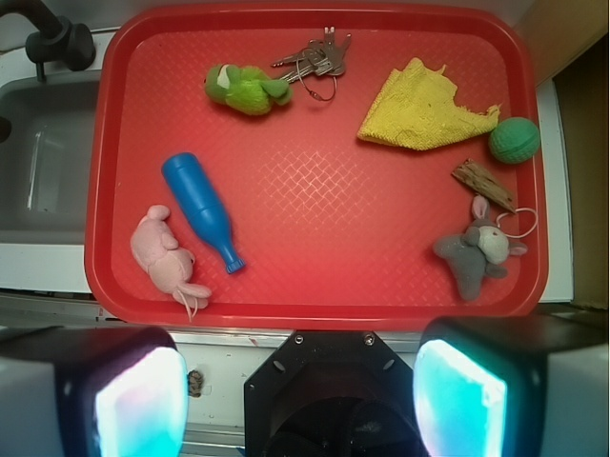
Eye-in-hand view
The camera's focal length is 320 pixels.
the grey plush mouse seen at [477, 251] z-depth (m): 0.260
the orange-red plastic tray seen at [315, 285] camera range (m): 0.285
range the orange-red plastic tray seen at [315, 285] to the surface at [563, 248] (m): 0.244
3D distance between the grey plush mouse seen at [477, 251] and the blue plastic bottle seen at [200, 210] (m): 0.237
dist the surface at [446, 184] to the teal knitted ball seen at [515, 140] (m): 0.066
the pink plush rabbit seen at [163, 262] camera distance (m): 0.265
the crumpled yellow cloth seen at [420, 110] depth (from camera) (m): 0.275
